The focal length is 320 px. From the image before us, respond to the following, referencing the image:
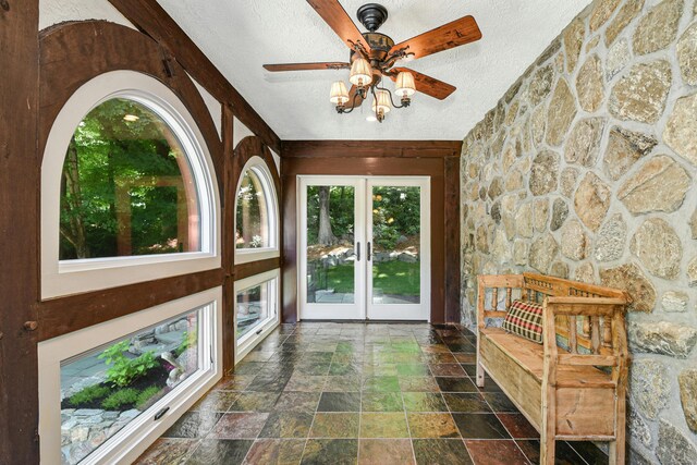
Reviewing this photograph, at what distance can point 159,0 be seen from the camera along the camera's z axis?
6.37 ft

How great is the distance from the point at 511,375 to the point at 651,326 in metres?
0.82

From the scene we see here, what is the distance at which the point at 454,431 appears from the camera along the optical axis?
6.82ft

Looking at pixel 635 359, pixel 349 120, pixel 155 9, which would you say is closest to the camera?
pixel 635 359

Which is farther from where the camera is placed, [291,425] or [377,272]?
[377,272]

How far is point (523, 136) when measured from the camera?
2.84 meters

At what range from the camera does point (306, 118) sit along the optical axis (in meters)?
3.79

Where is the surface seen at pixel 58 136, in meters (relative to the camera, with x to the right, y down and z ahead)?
(-1.23, -0.41, 1.37)

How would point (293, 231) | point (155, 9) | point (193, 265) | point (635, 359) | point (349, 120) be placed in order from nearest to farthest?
point (635, 359)
point (155, 9)
point (193, 265)
point (349, 120)
point (293, 231)

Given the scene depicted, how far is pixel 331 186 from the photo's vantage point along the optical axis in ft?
15.7

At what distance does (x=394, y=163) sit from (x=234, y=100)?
237 centimetres

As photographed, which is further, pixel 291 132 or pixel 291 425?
pixel 291 132

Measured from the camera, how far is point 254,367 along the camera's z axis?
10.1 ft

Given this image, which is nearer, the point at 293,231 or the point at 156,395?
the point at 156,395

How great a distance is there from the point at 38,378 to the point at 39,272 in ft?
1.40

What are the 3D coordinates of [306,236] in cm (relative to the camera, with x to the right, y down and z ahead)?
(-63, 7, 483)

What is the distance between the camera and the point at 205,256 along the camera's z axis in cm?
261

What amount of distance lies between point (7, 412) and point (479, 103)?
396 centimetres

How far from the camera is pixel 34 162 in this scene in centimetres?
127

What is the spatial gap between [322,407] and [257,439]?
0.51 m

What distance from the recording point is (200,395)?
250 centimetres

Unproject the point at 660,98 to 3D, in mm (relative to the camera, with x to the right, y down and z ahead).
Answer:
(1463, -628, 1513)

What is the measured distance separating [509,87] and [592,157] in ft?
4.51
